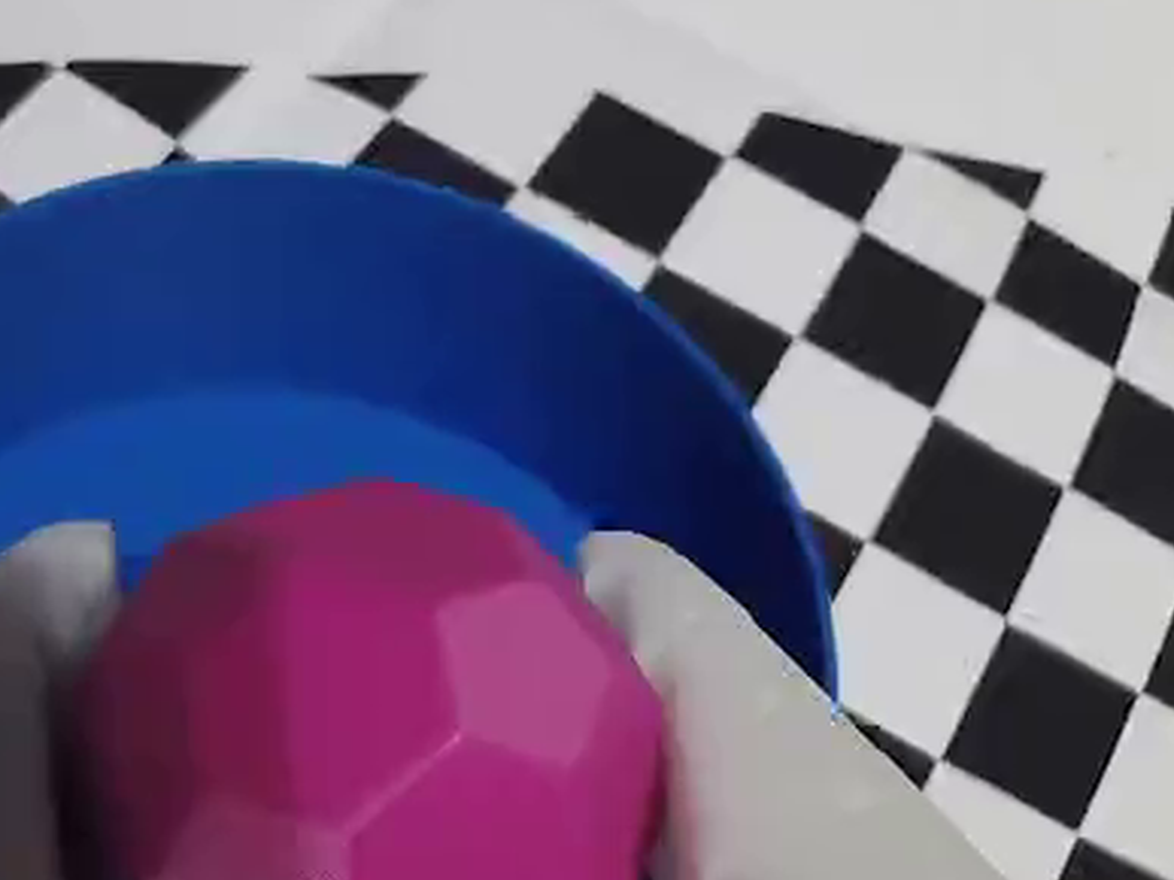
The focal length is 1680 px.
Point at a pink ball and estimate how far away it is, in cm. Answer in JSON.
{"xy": [368, 760], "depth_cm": 8.0}
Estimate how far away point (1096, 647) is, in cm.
17.9
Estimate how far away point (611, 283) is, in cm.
15.6
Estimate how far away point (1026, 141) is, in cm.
22.3
